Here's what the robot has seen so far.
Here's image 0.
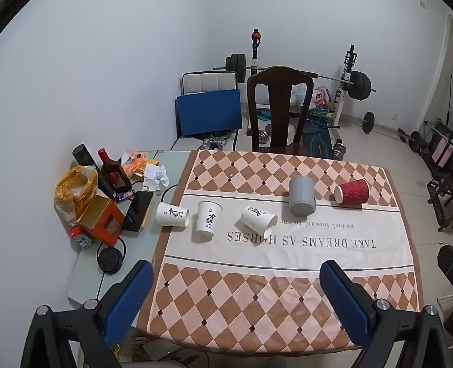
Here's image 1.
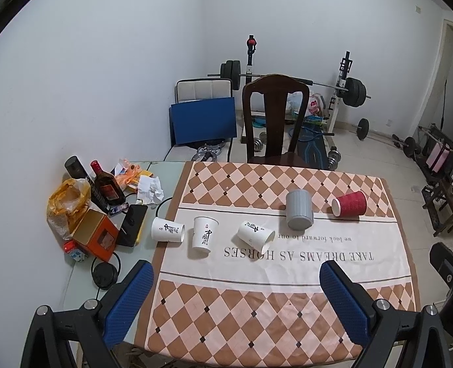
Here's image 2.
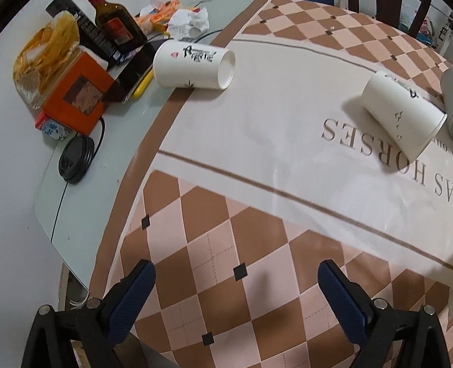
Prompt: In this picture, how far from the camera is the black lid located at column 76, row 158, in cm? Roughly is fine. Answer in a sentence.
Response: The estimated depth of the black lid located at column 76, row 158 from the camera is 26 cm.

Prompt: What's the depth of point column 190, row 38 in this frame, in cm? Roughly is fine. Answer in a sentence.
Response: Along the camera's viewing axis, point column 190, row 38 is 31 cm out.

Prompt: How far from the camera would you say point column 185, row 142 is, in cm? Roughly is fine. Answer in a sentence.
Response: The distance between the lens and point column 185, row 142 is 23 cm.

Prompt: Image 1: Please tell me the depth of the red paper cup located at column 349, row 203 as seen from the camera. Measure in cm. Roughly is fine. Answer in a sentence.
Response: The z-distance from the camera to the red paper cup located at column 349, row 203 is 56 cm.

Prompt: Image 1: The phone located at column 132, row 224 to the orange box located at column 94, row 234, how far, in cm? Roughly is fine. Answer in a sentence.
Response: The segment joining the phone located at column 132, row 224 and the orange box located at column 94, row 234 has a length of 15 cm.

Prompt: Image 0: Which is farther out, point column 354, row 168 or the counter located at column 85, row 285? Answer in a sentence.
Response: Of the pair point column 354, row 168 and the counter located at column 85, row 285, the one farther out is point column 354, row 168.

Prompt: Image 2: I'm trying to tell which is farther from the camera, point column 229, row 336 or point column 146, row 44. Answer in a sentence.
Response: Comparing point column 146, row 44 and point column 229, row 336, the more distant object is point column 146, row 44.

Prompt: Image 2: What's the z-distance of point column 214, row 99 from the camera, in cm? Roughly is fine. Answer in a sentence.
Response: Looking through the camera, point column 214, row 99 is about 24 cm away.

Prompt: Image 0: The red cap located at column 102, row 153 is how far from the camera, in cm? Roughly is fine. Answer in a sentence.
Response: The camera sees the red cap located at column 102, row 153 at a depth of 57 cm.

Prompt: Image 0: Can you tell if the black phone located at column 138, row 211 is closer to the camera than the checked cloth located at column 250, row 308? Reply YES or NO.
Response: NO

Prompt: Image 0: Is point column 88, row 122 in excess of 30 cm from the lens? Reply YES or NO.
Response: YES

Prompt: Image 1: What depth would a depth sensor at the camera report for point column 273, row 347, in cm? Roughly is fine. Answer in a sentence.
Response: Point column 273, row 347 has a depth from the camera of 35 cm.

